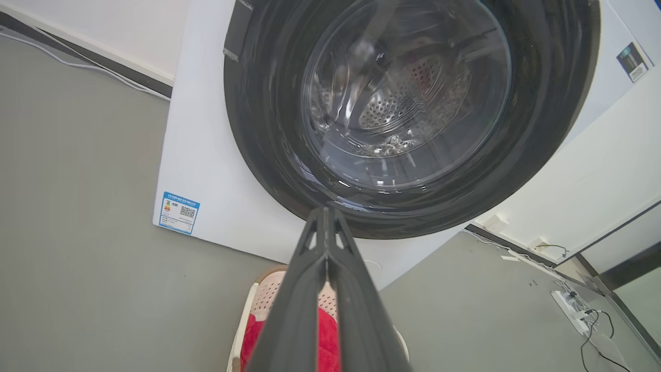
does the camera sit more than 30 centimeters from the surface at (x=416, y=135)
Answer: Yes.
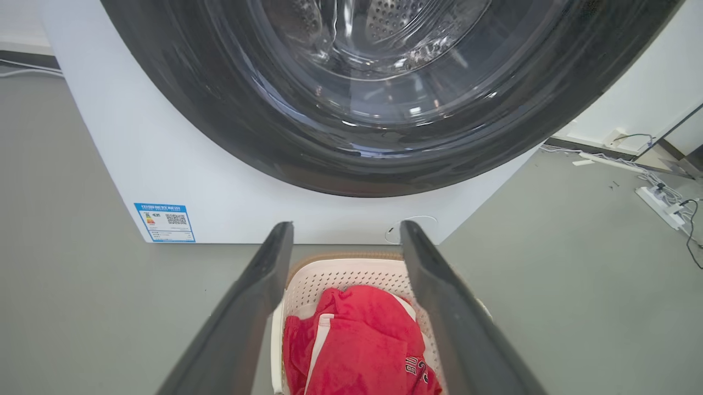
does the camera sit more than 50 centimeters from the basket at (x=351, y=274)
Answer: No.
